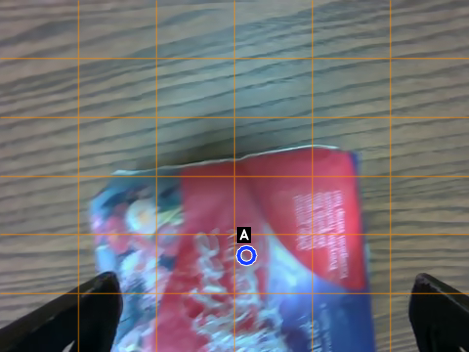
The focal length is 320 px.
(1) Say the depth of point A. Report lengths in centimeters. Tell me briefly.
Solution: Point A sits about 12.9 centimeters away.
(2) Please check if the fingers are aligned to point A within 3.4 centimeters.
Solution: Yes
